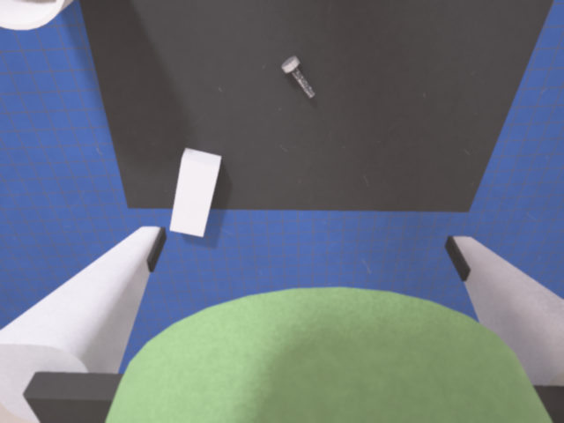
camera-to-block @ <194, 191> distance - 14.9 in
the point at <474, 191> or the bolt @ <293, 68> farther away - The point at <474, 191>
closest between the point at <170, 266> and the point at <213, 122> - The point at <213, 122>
